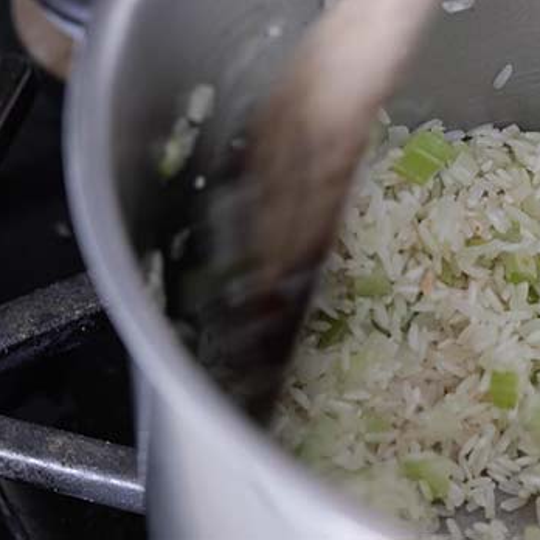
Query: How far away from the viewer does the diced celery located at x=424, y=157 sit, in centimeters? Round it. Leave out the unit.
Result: 50
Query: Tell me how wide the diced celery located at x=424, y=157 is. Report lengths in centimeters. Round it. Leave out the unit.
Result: 1
